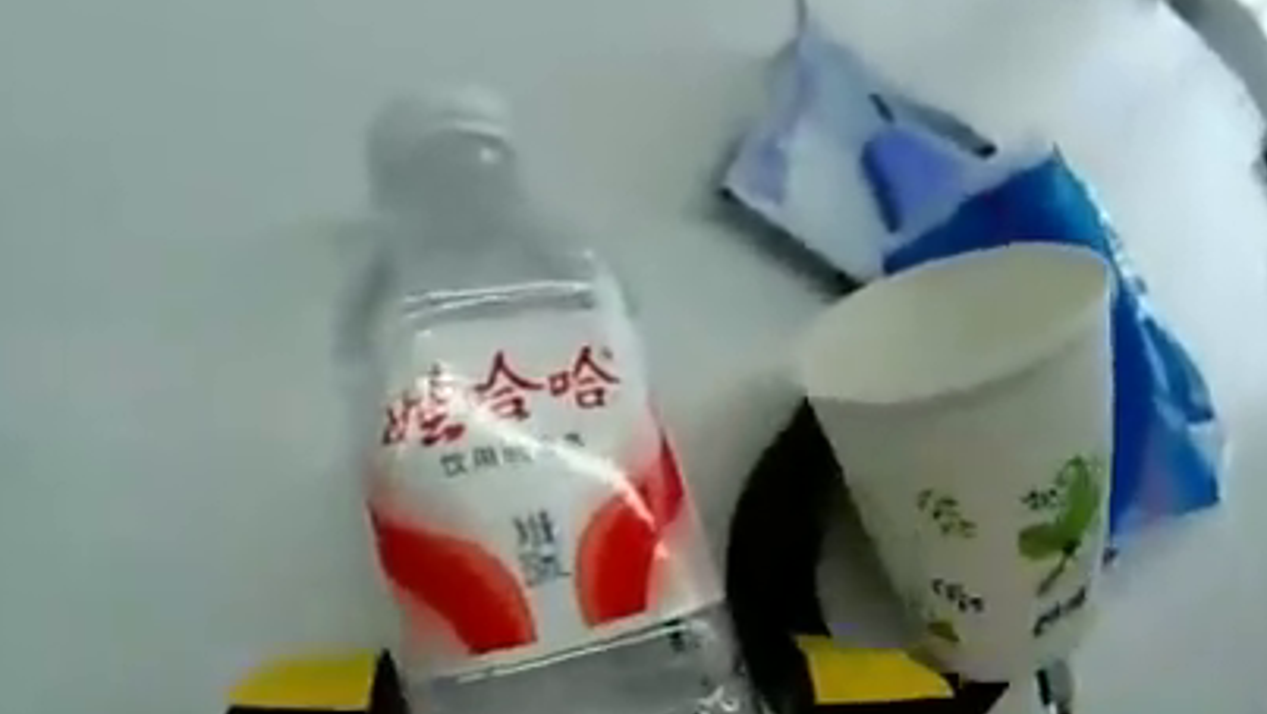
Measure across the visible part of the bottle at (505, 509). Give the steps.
Actual size: about 4.5 cm
Edge pixels: (374, 544), (678, 464)
Apparent size = sqrt((678 - 374)^2 + (544 - 464)^2) = 314 px
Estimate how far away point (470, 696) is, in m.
0.084
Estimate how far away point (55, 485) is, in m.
0.117
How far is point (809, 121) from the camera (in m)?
0.202
